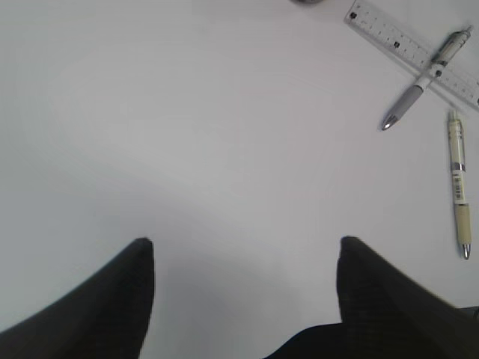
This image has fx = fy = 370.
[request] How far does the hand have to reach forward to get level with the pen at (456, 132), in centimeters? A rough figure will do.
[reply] 24
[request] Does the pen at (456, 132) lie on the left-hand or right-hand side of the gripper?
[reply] right
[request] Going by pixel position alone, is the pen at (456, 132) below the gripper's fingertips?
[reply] no
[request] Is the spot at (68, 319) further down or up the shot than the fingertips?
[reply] down
